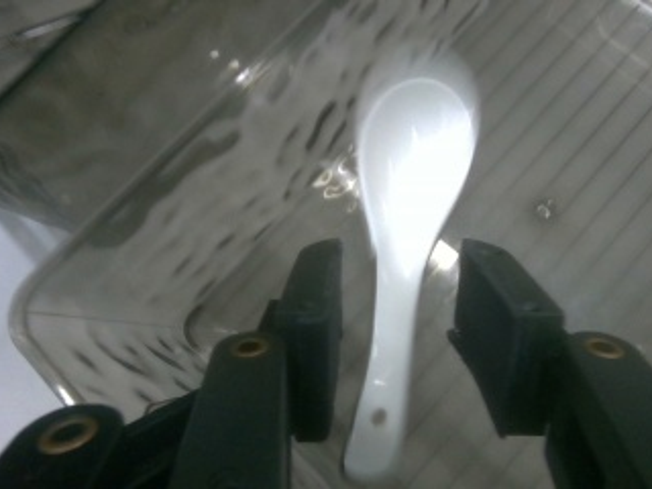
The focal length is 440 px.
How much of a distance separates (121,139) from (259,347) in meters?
0.113

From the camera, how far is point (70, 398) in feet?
0.315

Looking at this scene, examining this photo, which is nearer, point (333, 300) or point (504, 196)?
point (333, 300)

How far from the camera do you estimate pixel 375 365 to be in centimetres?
15.9

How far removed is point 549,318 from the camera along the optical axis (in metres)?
0.069

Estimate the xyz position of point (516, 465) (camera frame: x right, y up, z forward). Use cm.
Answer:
(6.5, -7.5, 14.5)

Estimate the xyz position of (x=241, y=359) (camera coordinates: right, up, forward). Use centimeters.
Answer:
(-1.3, -1.8, 6.9)

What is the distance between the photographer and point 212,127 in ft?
0.367

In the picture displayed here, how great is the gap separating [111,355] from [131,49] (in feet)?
0.285

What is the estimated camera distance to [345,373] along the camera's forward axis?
0.161 m

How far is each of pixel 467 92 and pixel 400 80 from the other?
29 millimetres

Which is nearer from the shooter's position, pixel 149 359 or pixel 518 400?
pixel 518 400

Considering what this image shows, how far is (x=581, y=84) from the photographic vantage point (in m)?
0.171

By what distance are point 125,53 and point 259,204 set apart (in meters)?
0.060

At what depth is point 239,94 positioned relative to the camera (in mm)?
112

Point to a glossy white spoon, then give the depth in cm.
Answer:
(402,253), 16.6 cm

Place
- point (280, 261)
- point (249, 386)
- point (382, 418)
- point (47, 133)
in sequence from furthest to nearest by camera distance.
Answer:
1. point (280, 261)
2. point (382, 418)
3. point (47, 133)
4. point (249, 386)

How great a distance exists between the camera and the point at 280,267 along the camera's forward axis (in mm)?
174
